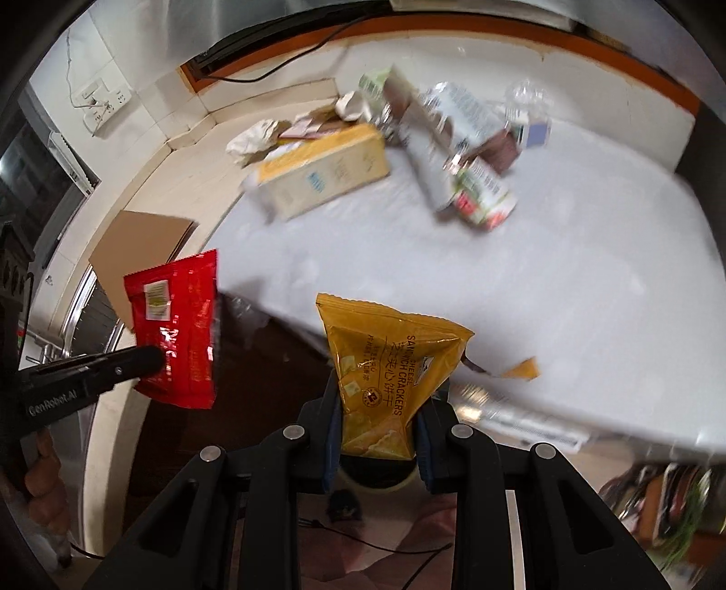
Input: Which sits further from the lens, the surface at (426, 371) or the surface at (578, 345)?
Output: the surface at (578, 345)
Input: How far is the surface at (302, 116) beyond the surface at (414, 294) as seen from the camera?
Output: 4.0 in
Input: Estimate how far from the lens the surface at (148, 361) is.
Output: 5.1 in
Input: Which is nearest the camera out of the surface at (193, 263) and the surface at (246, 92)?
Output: the surface at (193, 263)
